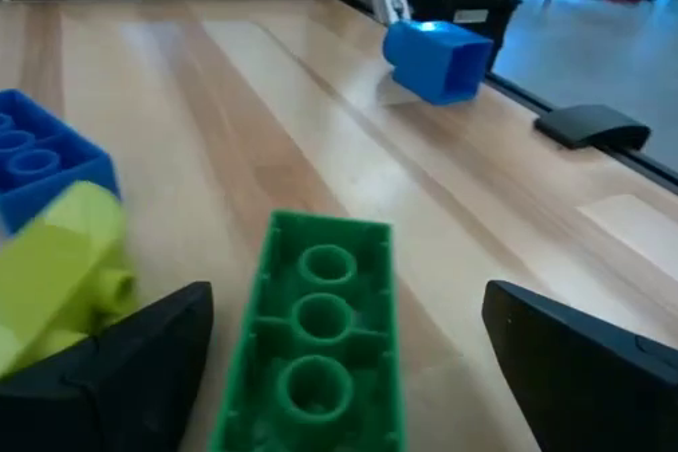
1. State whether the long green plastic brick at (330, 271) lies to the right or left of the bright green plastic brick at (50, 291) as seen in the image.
right
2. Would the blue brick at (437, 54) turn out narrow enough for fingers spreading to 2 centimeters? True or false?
false
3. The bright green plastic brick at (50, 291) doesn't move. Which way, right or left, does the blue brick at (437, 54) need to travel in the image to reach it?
left
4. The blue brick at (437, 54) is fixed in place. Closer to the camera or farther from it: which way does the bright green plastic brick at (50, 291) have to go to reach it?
farther
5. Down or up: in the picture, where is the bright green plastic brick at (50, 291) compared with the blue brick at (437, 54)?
down
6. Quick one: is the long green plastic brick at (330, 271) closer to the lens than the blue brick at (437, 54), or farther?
closer
